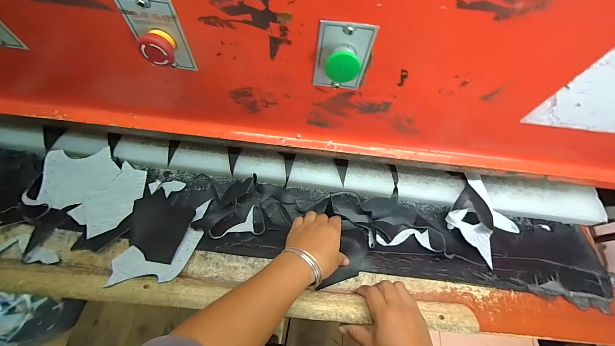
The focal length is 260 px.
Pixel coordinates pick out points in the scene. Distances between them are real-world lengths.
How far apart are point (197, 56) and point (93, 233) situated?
0.336 metres

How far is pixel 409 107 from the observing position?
372 millimetres

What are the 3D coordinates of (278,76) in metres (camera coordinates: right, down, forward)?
(-0.039, -0.127, 0.339)

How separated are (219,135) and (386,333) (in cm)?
38.6

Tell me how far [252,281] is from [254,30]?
28.6cm

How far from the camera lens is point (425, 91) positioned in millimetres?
341

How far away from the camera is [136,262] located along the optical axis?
398 mm

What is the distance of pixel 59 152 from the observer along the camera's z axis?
449 millimetres

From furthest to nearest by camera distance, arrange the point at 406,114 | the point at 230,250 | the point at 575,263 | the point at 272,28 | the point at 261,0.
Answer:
the point at 575,263, the point at 230,250, the point at 406,114, the point at 272,28, the point at 261,0

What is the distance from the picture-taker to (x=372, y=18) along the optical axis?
0.260 meters

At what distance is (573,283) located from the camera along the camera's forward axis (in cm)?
45.7

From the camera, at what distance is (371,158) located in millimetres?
461

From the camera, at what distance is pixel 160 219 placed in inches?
17.66

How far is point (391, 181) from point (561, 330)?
362mm

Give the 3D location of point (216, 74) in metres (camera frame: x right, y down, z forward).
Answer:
(-0.122, -0.132, 0.345)

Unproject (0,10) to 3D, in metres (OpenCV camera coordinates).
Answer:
(-0.354, -0.187, 0.298)

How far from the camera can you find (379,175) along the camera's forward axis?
50.5 cm

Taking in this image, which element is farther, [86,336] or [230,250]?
[86,336]

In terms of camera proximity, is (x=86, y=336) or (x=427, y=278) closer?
(x=427, y=278)

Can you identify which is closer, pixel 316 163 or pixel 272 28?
pixel 272 28

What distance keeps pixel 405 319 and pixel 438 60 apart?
324 mm

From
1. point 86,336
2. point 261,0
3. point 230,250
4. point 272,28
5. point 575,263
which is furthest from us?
point 86,336

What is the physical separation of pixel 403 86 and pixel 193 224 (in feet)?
1.290
